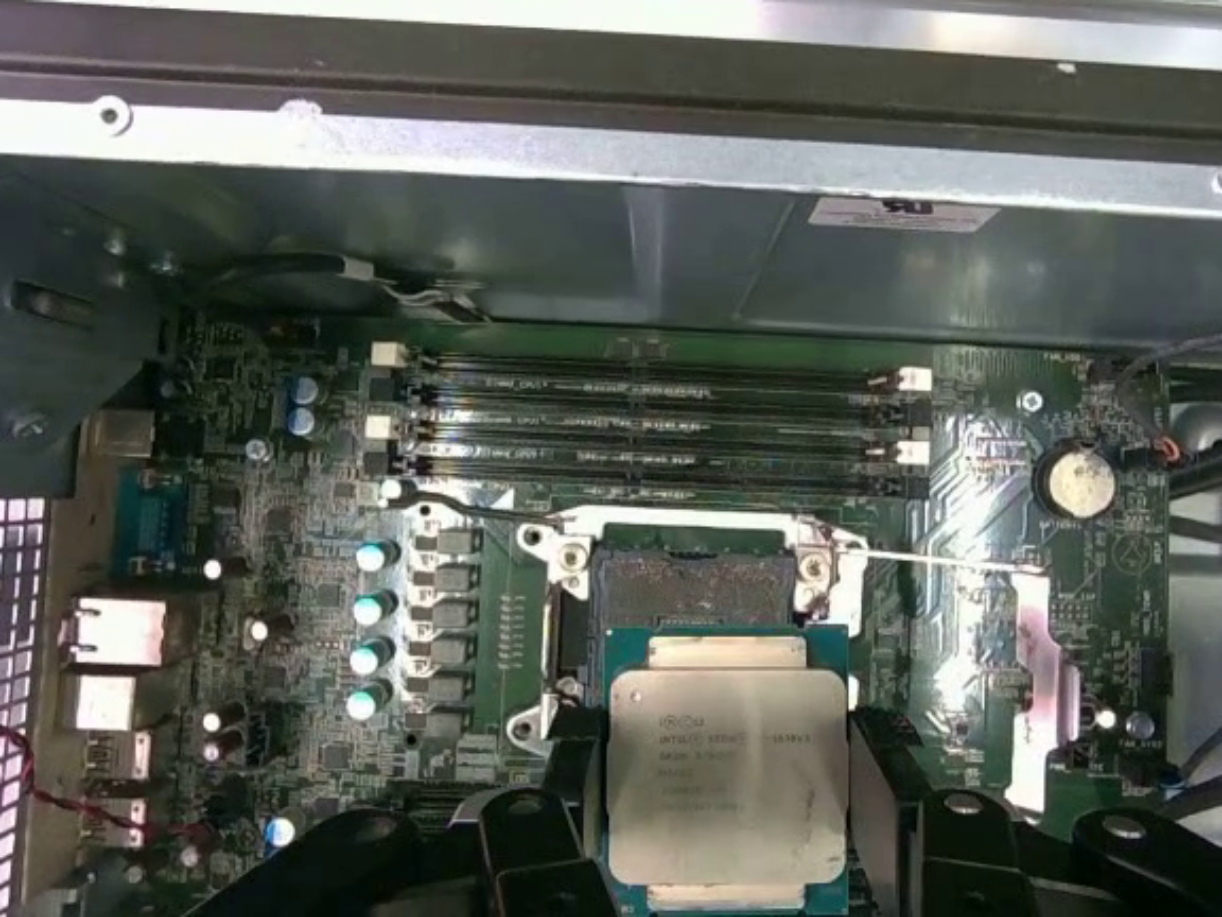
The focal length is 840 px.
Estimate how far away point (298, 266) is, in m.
0.196
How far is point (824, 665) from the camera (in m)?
0.156
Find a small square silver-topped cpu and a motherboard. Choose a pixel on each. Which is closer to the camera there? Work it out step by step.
Small square silver-topped cpu: at (728, 758), depth ≈ 15.1 cm
Motherboard: at (397, 535), depth ≈ 24.7 cm
Depths: 15.1 < 24.7
Closer: small square silver-topped cpu
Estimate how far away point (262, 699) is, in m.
0.243
